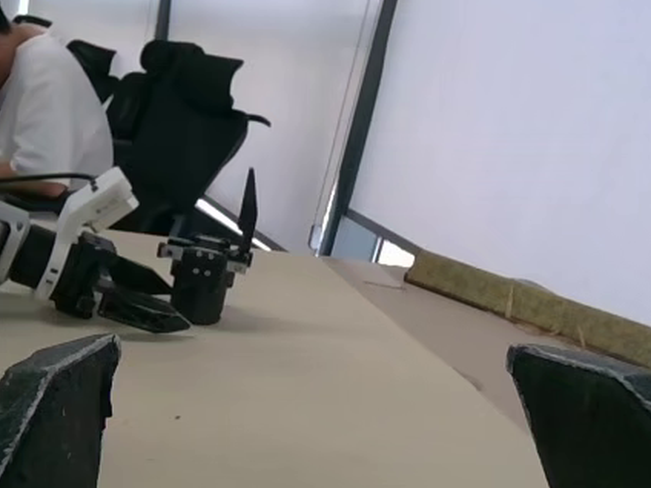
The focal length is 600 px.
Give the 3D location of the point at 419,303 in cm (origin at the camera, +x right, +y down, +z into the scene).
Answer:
(11.5, 7.3, 74.8)

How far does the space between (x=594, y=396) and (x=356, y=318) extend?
554 millimetres

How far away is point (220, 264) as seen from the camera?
50.1 cm

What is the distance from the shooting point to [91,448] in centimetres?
8.5

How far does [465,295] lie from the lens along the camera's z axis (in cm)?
79.7

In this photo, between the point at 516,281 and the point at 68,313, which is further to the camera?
the point at 516,281

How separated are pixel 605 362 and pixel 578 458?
0.014 meters

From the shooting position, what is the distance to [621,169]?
3.371 feet

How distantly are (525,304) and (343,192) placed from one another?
922 millimetres

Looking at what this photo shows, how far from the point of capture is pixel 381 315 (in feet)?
2.163

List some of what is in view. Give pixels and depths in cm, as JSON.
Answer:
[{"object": "person", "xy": [20, 125], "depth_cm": 125.8}]

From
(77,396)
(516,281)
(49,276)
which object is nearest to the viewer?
(77,396)

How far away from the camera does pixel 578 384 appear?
0.086 metres

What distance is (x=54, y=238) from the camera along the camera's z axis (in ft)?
1.484

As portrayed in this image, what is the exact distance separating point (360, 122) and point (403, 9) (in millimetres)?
276

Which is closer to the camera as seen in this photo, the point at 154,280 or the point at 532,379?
the point at 532,379

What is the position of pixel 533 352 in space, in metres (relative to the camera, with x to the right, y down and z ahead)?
(0.034, 0.018, 0.100)

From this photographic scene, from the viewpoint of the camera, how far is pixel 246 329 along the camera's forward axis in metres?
0.528
